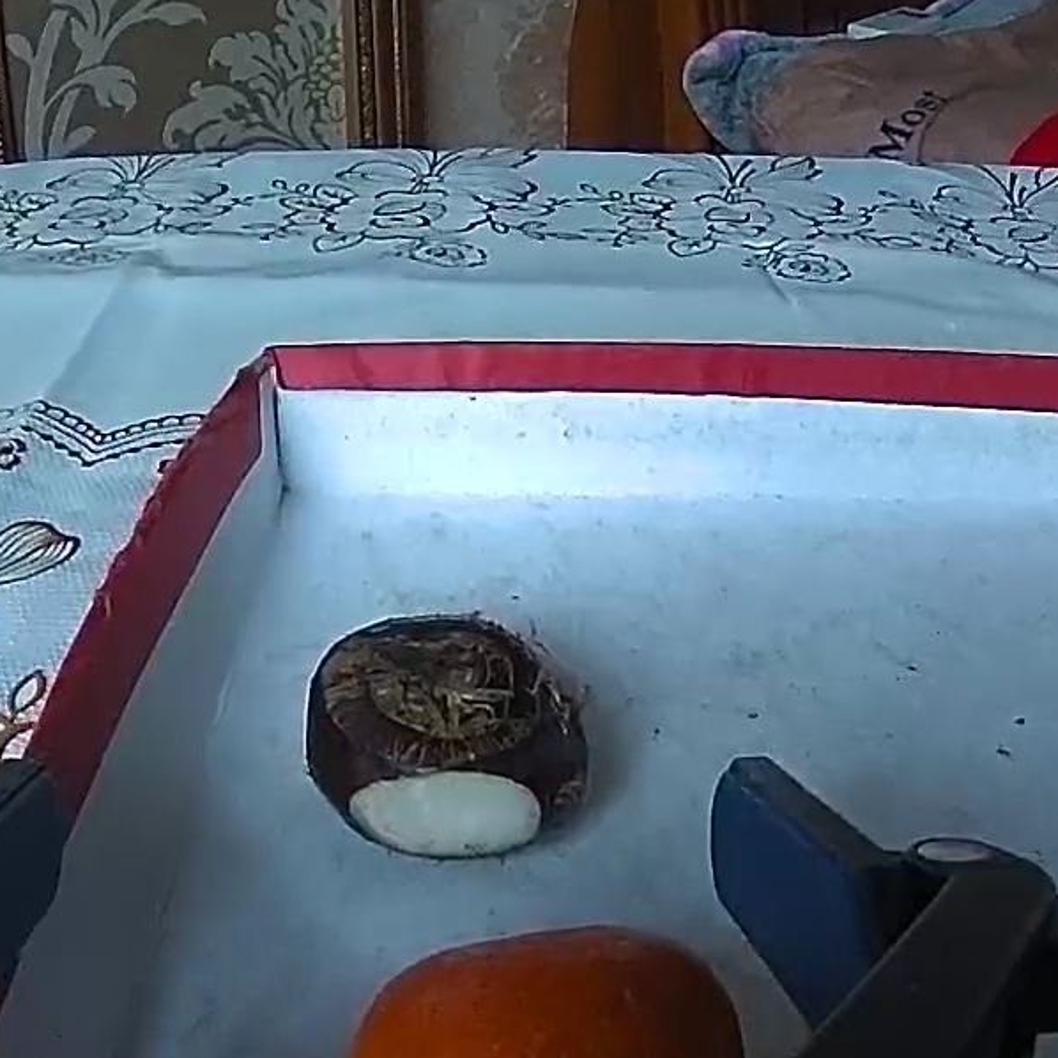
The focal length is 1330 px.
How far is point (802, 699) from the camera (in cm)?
22.6
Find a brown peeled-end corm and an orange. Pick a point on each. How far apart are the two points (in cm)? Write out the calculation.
Brown peeled-end corm: at (446, 736), depth ≈ 18.8 cm
Orange: at (535, 1039), depth ≈ 12.4 cm
Difference across the image ≈ 2.0 cm
Depth difference = 18.8 − 12.4 = 6.4 cm
Distance = √(difference across the image² + depth difference²) = √(2.0² + 6.4²) = 6.7 cm
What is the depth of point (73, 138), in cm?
86.2
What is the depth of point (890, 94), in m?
0.965
